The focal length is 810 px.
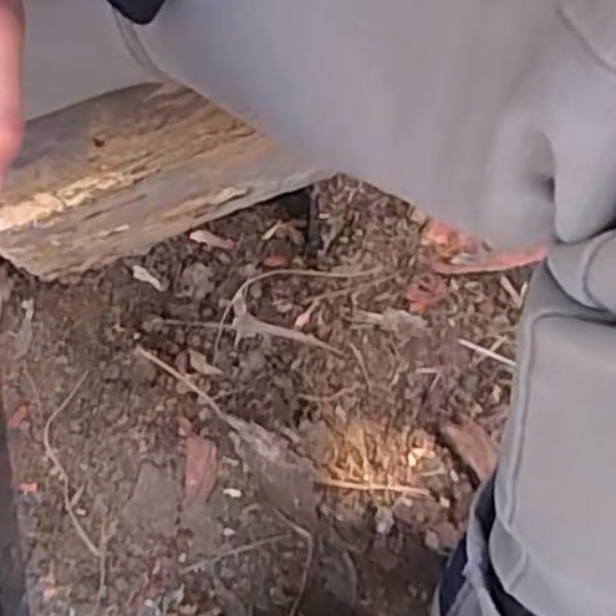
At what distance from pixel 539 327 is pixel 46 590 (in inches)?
17.84

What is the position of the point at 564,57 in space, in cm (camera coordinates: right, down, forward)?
(3.2, -3.2, 10.8)

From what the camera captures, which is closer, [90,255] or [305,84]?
[305,84]

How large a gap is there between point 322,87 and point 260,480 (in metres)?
0.334

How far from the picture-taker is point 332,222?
63.5 cm

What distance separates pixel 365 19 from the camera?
7.93 inches

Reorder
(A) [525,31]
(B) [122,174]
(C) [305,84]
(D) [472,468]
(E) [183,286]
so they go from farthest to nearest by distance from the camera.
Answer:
1. (E) [183,286]
2. (D) [472,468]
3. (B) [122,174]
4. (C) [305,84]
5. (A) [525,31]

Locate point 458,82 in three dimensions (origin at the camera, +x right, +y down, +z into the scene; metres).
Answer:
(0.027, -0.042, 0.158)

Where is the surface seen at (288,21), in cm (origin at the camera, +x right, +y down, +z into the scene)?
(-0.7, -9.0, 25.4)

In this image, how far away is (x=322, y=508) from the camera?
21.10 inches

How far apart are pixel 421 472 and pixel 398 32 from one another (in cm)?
40.9

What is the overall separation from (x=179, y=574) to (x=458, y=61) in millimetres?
446

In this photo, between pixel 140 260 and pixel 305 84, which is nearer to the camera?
pixel 305 84

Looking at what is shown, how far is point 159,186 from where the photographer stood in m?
0.516

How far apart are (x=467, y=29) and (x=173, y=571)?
45.3cm

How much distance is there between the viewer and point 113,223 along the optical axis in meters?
0.548

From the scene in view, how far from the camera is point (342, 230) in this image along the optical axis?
0.622 m

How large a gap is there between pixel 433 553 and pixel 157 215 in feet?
0.952

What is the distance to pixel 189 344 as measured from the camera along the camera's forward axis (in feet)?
1.905

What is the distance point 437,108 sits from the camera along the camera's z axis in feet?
0.577

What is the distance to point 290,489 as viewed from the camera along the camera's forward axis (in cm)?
52.8

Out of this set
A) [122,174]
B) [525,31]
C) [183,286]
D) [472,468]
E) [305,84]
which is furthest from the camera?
[183,286]
